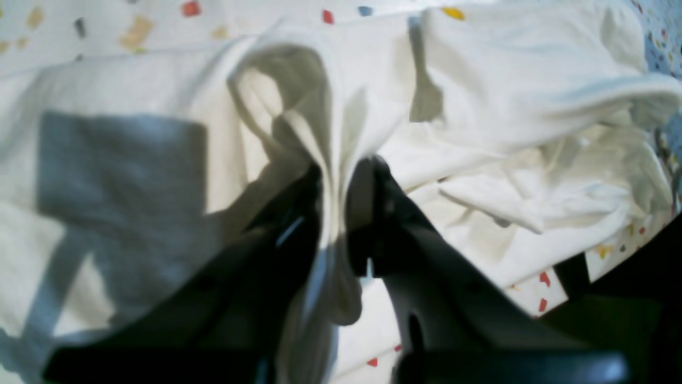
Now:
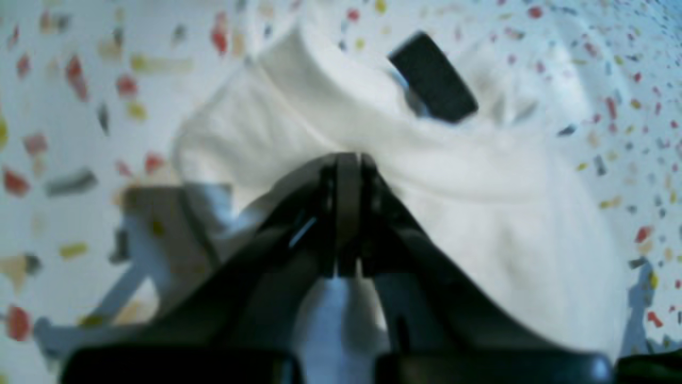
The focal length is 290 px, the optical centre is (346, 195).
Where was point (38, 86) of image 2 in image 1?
out of view
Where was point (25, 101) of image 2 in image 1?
out of view
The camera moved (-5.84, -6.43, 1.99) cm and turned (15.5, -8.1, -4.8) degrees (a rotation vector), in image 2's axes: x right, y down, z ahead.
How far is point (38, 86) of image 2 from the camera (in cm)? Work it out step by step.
Match in image 1: out of view, so can't triangulate
Estimated depth ≈ 12.8 cm
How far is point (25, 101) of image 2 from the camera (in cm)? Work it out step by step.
Match in image 1: out of view, so can't triangulate
Estimated depth ≈ 12.5 cm
